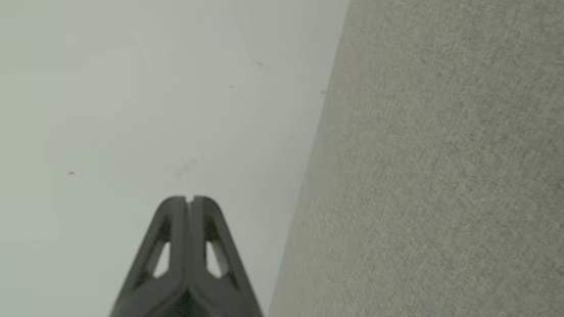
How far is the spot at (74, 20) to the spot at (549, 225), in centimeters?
Around 40.4 cm, point to point.
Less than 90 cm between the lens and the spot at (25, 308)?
Yep
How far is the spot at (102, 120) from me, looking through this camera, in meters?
I'd say 0.472 m.
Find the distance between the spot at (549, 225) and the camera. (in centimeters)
It's 15.9 cm away.
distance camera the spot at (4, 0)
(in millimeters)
Maybe 413 mm.
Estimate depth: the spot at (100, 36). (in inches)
17.3 in from the camera.
